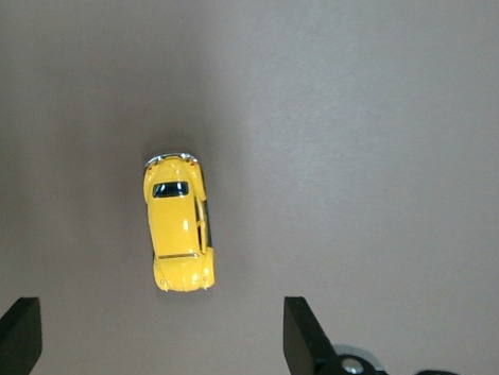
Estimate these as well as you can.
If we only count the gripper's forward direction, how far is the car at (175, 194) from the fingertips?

Looks like 13.0 centimeters.

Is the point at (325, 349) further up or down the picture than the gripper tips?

The point at (325, 349) is further down in the picture.

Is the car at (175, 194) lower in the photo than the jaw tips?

No.

